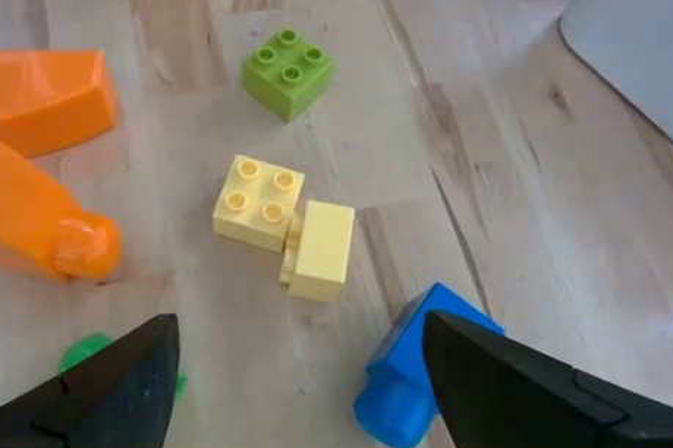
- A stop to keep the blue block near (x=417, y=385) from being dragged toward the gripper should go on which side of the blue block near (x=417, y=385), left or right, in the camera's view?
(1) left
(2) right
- 1
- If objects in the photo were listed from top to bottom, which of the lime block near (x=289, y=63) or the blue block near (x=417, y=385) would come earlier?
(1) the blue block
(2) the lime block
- 2
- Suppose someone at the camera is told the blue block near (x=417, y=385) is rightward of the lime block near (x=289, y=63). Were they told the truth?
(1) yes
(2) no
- 1
